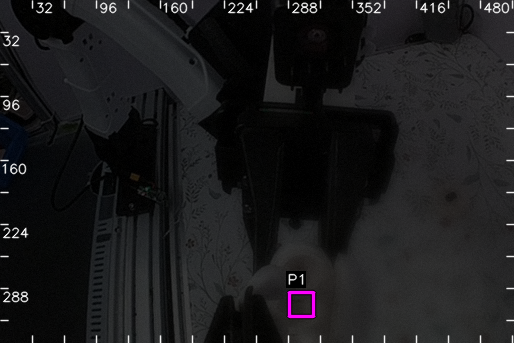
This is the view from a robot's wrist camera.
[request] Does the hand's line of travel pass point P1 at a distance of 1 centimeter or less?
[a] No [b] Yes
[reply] [a] No
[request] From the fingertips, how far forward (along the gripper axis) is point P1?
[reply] 1.4 centimeters
